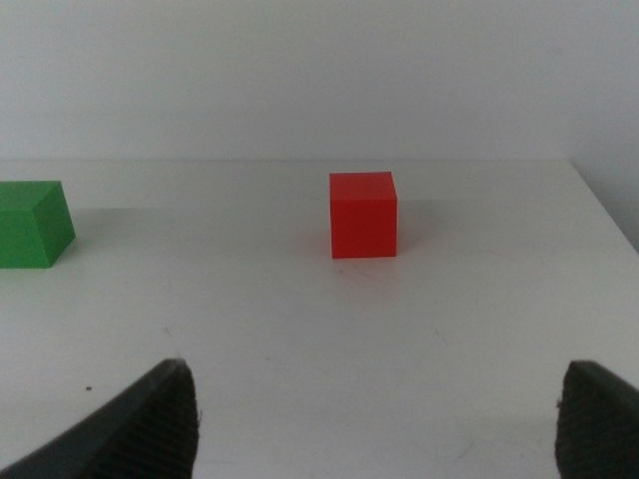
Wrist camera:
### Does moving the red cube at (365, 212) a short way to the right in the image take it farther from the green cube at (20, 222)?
Yes

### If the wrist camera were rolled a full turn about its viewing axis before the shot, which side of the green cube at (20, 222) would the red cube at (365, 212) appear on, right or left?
Right

